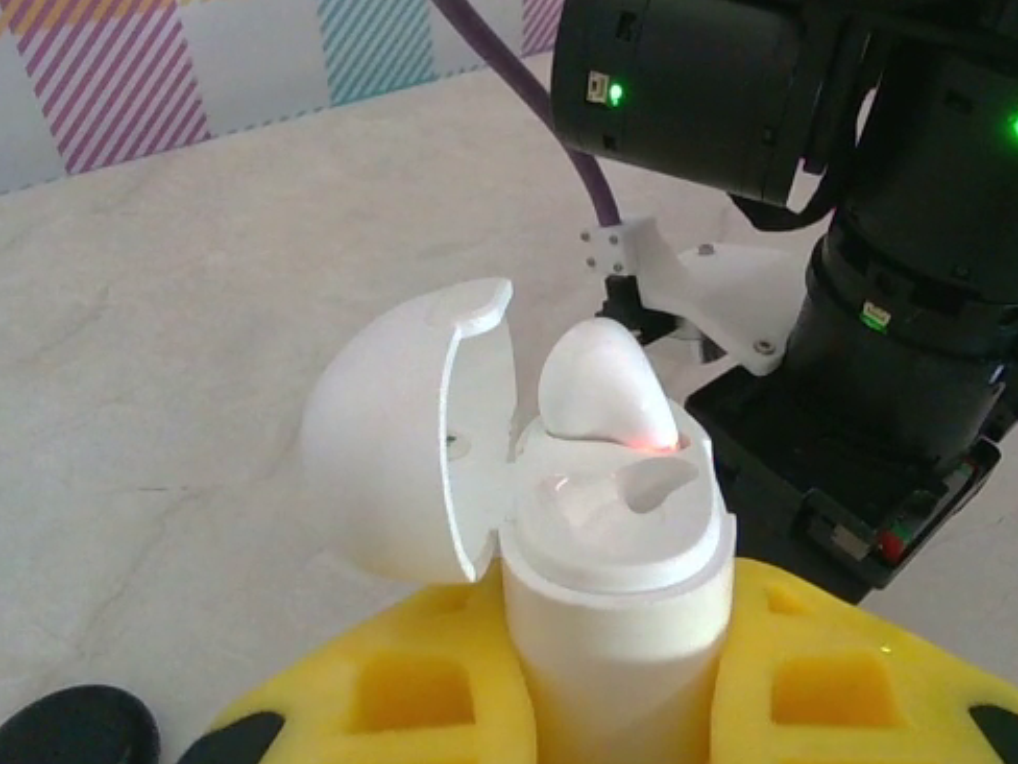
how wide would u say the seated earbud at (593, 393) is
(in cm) 1.2
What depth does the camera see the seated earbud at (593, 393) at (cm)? 8.4
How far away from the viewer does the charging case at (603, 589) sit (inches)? 2.6
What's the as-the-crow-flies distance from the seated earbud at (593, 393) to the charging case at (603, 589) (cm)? 2.4
